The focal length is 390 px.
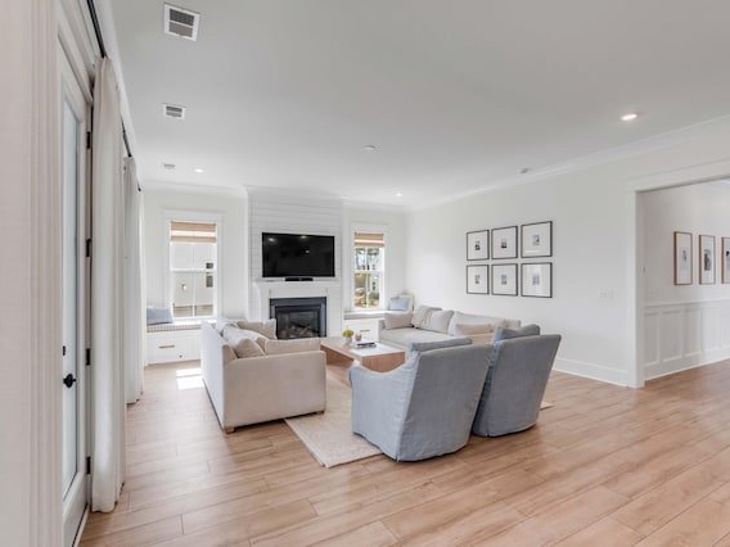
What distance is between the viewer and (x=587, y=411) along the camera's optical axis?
3826 millimetres

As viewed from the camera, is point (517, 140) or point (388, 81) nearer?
point (388, 81)

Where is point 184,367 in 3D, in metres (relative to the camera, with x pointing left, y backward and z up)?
(2.62, -5.65, -1.37)

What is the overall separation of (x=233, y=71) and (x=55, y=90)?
1.92m

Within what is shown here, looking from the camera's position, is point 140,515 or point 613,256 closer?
point 140,515

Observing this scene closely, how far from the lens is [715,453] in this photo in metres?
2.94

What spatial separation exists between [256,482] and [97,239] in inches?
70.1

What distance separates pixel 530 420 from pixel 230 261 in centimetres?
529

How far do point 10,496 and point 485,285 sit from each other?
247 inches

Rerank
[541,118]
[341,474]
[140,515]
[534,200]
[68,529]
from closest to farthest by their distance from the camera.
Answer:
[68,529] < [140,515] < [341,474] < [541,118] < [534,200]

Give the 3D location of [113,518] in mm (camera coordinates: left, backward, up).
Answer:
(1397, -2162, -1361)

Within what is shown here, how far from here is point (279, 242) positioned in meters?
6.70

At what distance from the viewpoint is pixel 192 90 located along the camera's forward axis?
3.15 meters

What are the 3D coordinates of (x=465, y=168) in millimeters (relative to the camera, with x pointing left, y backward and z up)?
(-1426, -5545, 1481)

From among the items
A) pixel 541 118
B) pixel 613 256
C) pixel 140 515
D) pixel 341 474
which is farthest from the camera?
pixel 613 256

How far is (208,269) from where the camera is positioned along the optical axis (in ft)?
21.8

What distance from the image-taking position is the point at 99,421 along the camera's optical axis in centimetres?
220

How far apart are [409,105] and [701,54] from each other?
205 cm

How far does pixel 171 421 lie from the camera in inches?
141

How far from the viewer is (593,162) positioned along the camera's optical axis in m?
4.94

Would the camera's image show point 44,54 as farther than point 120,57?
No

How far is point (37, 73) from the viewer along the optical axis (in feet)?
3.45

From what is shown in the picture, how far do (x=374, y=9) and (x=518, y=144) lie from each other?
2855mm
